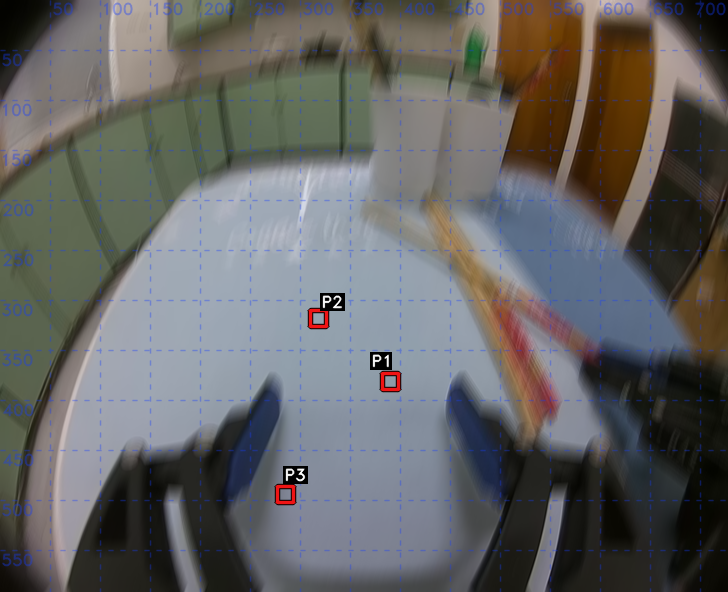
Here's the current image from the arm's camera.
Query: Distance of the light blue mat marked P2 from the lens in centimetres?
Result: 16.2
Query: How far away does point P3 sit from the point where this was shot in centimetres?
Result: 9.7
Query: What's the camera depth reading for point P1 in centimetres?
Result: 13.6
